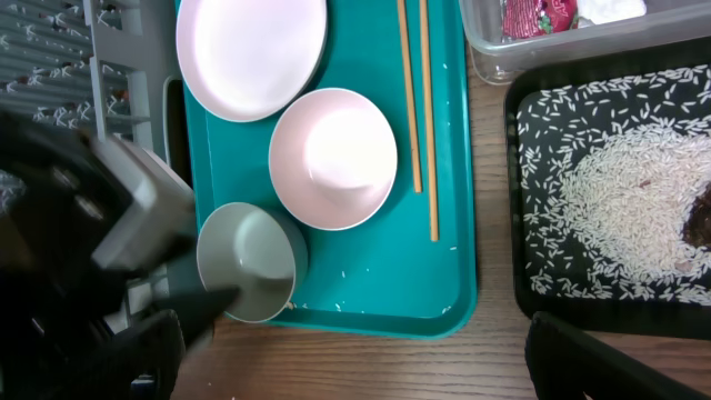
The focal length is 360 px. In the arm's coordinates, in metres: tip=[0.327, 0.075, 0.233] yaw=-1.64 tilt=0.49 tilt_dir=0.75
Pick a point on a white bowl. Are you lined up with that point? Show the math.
White bowl: at (331, 148)
Going straight down, the gripper lands at: (453, 214)
Gap right in the picture ≈ -0.115 m
Gap up in the picture ≈ 0.057 m
Picture right, in the arm's axes = (cos(yaw), sin(yaw)) = (cos(-1.64), sin(-1.64)) = (-0.069, -0.998)
Picture up, in the arm's axes = (-sin(yaw), cos(yaw)) = (0.998, -0.069)
Move = gap right * picture right + gap up * picture up = -0.115 * (-0.069, -0.998) + 0.057 * (0.998, -0.069) = (0.065, 0.111) m
Goal = tip + move = (0.327, 0.075) + (0.065, 0.111) = (0.392, 0.186) m
Distance to move = sqrt(0.065^2 + 0.111^2) = 0.129 m
Lined up (within 0.02 m)? 0.129 >= 0.02, so no
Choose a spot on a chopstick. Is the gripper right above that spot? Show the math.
Chopstick: at (413, 128)
Going straight down, the gripper lands at: (453, 214)
Gap right in the picture ≈ -0.035 m
Gap up in the picture ≈ 0.075 m
Picture right, in the arm's axes = (cos(yaw), sin(yaw)) = (cos(-1.64), sin(-1.64)) = (-0.069, -0.998)
Picture up, in the arm's axes = (-sin(yaw), cos(yaw)) = (0.998, -0.069)
Move = gap right * picture right + gap up * picture up = -0.035 * (-0.069, -0.998) + 0.075 * (0.998, -0.069) = (0.077, 0.030) m
Goal = tip + move = (0.327, 0.075) + (0.077, 0.030) = (0.404, 0.105) m
Distance to move = sqrt(0.077^2 + 0.030^2) = 0.083 m
Lined up (within 0.02 m)? 0.083 >= 0.02, so no
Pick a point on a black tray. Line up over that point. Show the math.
Black tray: at (658, 318)
Going straight down, the gripper lands at: (453, 214)
Gap right in the picture ≈ 0.149 m
Gap up in the picture ≈ -0.068 m
Picture right, in the arm's axes = (cos(yaw), sin(yaw)) = (cos(-1.64), sin(-1.64)) = (-0.069, -0.998)
Picture up, in the arm's axes = (-sin(yaw), cos(yaw)) = (0.998, -0.069)
Move = gap right * picture right + gap up * picture up = 0.149 * (-0.069, -0.998) + (-0.068) * (0.998, -0.069) = (-0.078, -0.144) m
Goal = tip + move = (0.327, 0.075) + (-0.078, -0.144) = (0.249, -0.069) m
Distance to move = sqrt((-0.078)^2 + (-0.144)^2) = 0.164 m
Lined up to begin with (within 0.02 m)? 0.164 >= 0.02, so no
